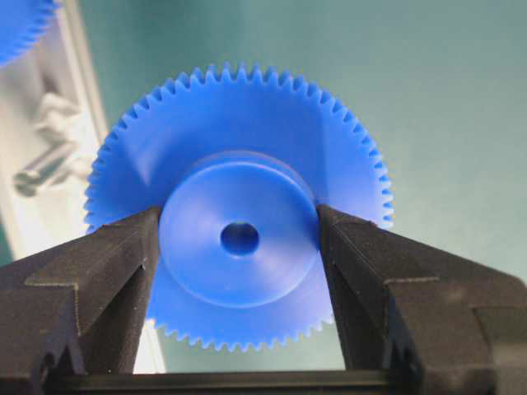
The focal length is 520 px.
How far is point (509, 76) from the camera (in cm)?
28.8
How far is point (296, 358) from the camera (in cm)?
35.1
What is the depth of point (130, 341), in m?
0.131
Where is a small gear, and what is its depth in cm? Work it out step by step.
Position in the image: (240, 239)
Edge pixels: (160, 326), (307, 83)
Size in pixels = √((307 - 160)² + (326 - 83)²) = 284 px
True size ≈ 9.6 cm
Depth = focal length × true size / size in pixels = 520 × 9.6 / 284 = 17.6 cm
